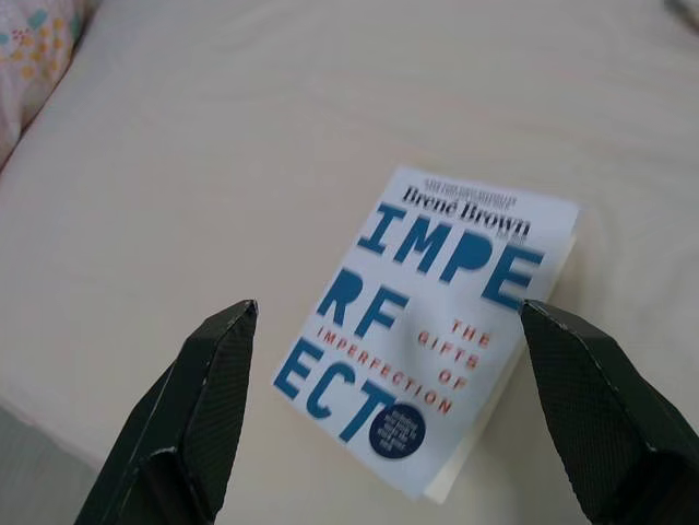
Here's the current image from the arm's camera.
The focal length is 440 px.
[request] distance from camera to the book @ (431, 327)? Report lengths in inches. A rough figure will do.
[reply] 12
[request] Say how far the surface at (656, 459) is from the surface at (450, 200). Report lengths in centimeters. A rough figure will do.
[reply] 28
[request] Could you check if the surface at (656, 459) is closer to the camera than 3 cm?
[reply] No.
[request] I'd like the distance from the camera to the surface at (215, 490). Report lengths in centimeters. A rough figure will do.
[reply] 8
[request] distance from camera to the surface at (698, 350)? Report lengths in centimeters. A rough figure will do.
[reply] 27
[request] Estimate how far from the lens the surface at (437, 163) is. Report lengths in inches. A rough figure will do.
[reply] 15
